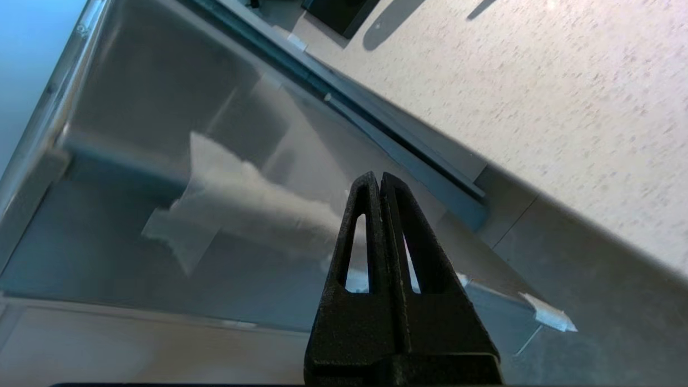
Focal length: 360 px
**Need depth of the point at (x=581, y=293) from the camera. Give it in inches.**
38.4in

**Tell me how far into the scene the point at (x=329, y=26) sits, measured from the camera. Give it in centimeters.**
69.3cm

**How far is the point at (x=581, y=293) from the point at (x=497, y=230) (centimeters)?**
30.6cm

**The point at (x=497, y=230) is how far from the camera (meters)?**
1.204m

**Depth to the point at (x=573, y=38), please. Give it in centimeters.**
35.3cm

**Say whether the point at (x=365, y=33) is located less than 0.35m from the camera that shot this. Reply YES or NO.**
NO

